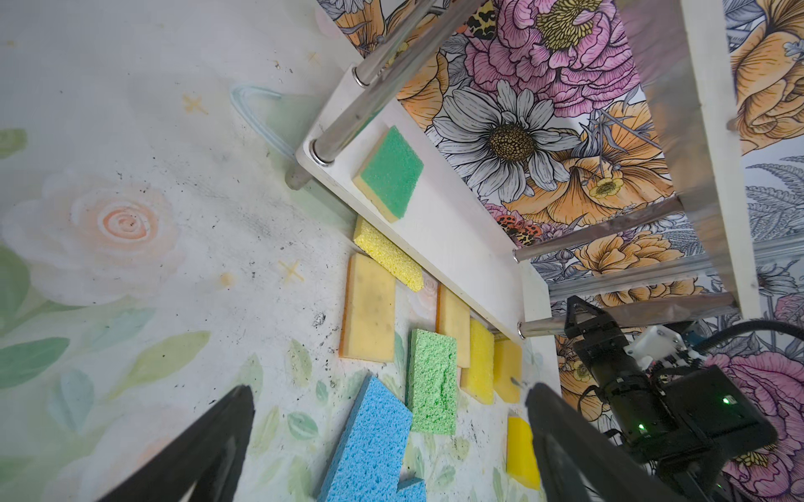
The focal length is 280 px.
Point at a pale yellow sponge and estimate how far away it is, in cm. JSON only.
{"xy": [369, 239], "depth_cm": 35.8}
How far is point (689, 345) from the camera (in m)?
0.37
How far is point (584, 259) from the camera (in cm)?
85.4
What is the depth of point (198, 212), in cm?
26.1
